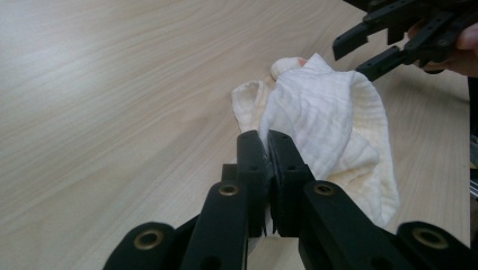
Estimate the distance from the camera to the white cloth @ (332, 128). (in mm) A rough figure will do. Write numbers in words.
One hundred fifty-five millimetres.

What's the camera depth reading for the spot at pixel (167, 137) (mm)? A rough figure will do. Write numbers in words.
One hundred ninety-seven millimetres.

How far is the spot at pixel (228, 112) from me, looking through this camera (mm)? A rough figure will do. Write numbers in words.
Two hundred twenty-eight millimetres.

